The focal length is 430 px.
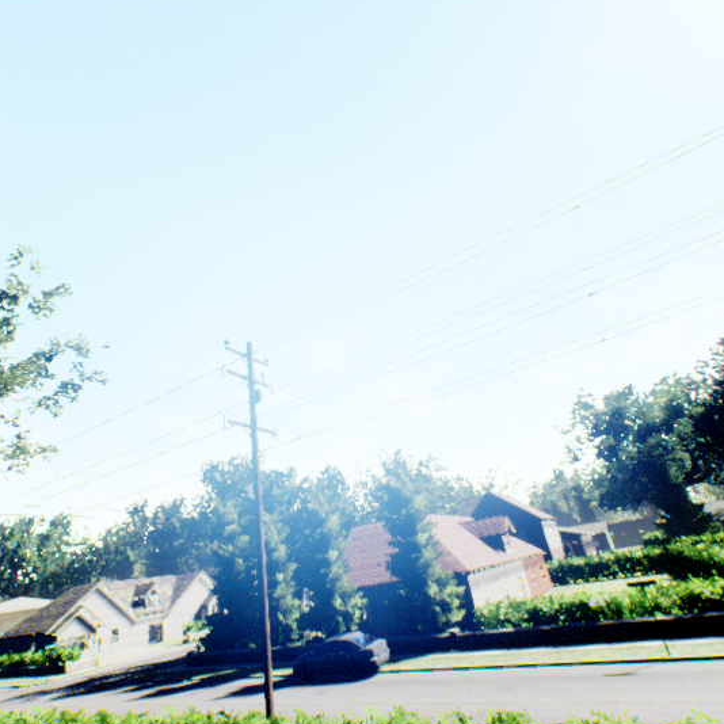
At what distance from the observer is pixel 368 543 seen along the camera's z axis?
33.8 m

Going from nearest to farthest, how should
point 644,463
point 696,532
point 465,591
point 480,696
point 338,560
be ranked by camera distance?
point 480,696 < point 465,591 < point 338,560 < point 696,532 < point 644,463

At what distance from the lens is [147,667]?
33.2 m

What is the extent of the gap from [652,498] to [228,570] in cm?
7523

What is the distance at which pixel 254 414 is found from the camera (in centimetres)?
1390

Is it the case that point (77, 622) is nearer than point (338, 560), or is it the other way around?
point (338, 560)

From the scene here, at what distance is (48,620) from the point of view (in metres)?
46.4

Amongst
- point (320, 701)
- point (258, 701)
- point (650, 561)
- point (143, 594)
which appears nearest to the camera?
point (320, 701)

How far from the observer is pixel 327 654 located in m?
20.9

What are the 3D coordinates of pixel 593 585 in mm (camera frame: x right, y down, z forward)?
(21871, 21401, 42270)

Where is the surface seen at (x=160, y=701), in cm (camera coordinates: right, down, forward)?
(-1005, 1692, 2103)

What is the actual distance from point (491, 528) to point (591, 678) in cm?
2327

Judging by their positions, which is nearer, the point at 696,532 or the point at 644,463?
the point at 696,532

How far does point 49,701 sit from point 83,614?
2570cm

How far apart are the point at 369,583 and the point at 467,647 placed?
887 cm

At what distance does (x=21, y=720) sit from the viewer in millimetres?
12795

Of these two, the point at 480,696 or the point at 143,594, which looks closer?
the point at 480,696

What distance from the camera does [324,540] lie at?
28670mm

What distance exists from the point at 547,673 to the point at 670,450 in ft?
242

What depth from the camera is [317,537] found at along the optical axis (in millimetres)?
28635

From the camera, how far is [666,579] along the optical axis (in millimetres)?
37879

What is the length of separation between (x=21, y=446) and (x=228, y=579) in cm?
1662

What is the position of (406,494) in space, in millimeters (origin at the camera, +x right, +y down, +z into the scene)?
(2667, 8375, 27286)
